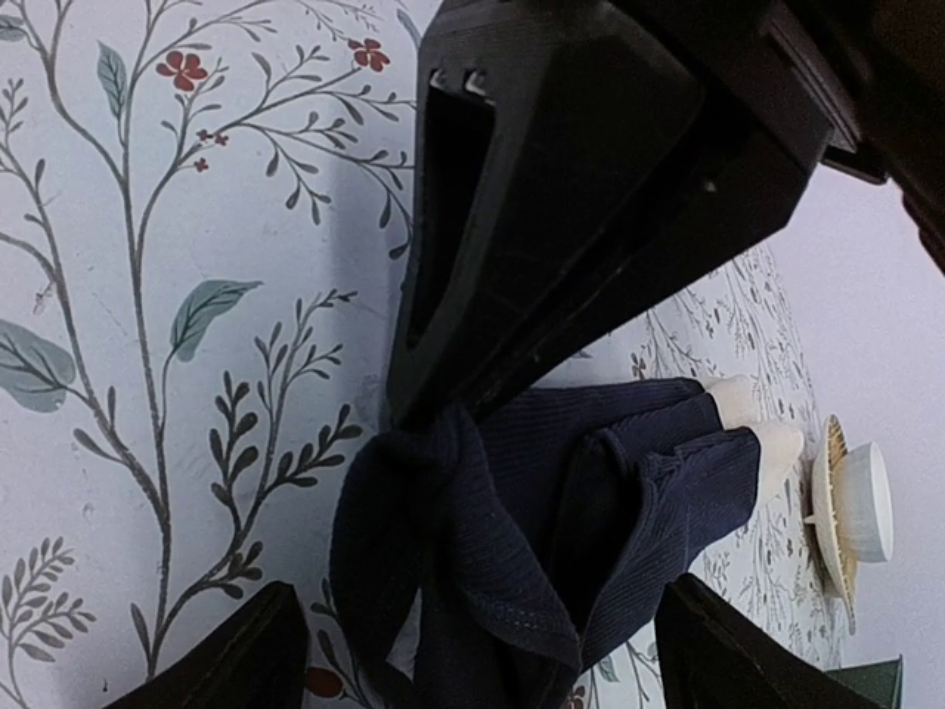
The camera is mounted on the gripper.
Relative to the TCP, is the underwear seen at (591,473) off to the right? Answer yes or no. Yes
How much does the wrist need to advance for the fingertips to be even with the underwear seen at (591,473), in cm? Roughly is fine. 6
